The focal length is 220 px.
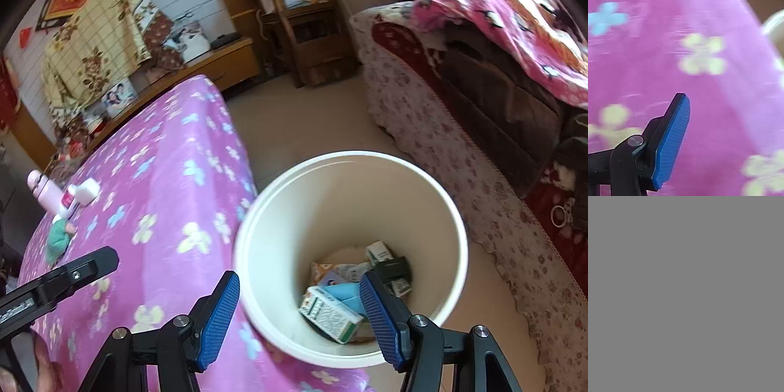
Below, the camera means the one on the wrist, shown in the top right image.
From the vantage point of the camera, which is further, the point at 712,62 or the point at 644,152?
the point at 712,62

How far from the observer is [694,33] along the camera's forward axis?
0.599ft

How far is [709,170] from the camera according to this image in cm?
15.0

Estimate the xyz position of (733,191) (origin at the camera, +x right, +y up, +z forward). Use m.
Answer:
(0.030, -0.068, 0.146)

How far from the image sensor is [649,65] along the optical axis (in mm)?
171

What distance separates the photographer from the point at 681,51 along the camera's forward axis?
6.95 inches

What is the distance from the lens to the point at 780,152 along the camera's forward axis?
6.12 inches

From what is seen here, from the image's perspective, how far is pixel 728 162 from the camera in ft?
0.500

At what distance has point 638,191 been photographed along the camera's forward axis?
66 millimetres

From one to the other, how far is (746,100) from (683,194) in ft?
0.281

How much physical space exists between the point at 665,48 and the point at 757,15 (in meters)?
0.679

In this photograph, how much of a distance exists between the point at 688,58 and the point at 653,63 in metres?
0.028

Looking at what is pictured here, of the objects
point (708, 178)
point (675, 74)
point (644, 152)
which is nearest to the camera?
point (644, 152)

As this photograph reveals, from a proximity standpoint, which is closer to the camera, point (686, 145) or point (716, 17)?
point (686, 145)

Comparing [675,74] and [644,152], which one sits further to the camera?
[675,74]

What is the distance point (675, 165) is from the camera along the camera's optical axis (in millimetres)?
150

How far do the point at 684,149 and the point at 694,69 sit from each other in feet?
0.204

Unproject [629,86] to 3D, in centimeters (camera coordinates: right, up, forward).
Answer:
(-4.3, 0.7, 16.5)

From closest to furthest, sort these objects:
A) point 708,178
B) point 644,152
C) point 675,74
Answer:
point 644,152, point 708,178, point 675,74

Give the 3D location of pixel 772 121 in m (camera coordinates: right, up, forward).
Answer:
(0.065, -0.020, 0.163)

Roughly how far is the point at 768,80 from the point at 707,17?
0.078 meters

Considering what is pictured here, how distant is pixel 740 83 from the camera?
17.1cm

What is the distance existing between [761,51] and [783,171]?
0.104 meters
